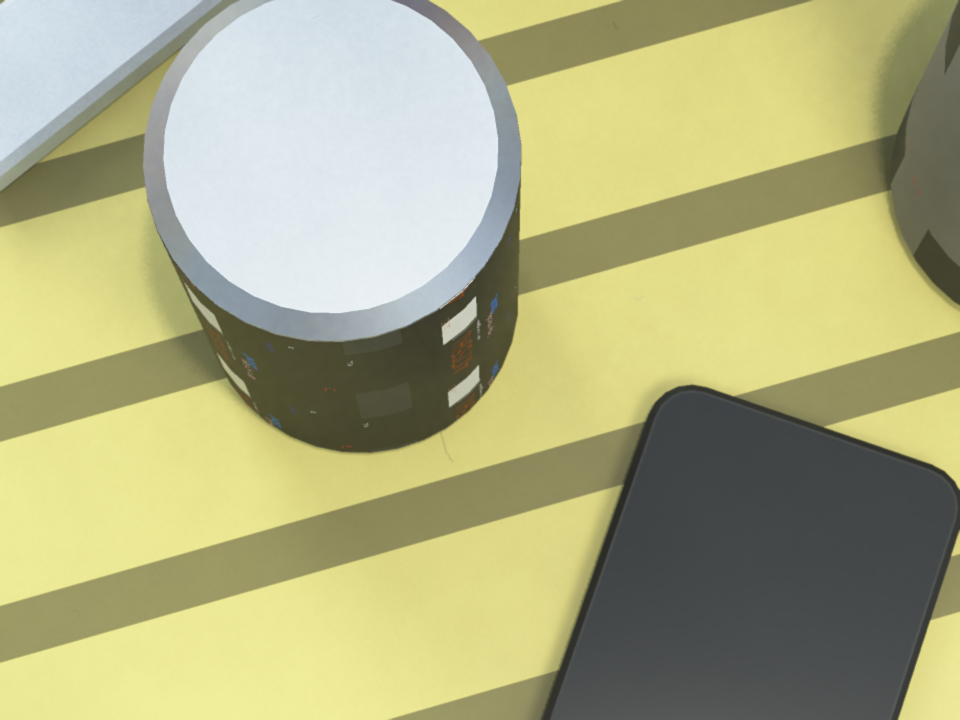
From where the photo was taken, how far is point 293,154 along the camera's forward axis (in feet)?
1.690

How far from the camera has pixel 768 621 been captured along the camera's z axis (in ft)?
2.009

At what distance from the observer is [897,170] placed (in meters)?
0.622

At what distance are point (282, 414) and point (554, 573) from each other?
6.9cm

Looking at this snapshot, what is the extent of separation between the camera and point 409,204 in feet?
1.683

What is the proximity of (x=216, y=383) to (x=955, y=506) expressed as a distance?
0.515ft

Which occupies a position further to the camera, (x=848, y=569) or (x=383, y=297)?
(x=848, y=569)

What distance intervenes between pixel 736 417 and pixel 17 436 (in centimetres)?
15.2

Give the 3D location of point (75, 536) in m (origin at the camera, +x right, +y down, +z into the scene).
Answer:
(-0.085, 0.037, 0.625)

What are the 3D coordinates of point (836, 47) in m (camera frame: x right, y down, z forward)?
(0.077, -0.068, 0.645)

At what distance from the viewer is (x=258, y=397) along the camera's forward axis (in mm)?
595

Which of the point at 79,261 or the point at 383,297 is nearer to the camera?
the point at 383,297

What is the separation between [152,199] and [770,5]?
0.604ft

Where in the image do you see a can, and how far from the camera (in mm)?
[342, 213], 513 mm

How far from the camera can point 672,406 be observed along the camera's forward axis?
621 millimetres

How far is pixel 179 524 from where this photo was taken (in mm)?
626

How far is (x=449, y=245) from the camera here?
512 millimetres
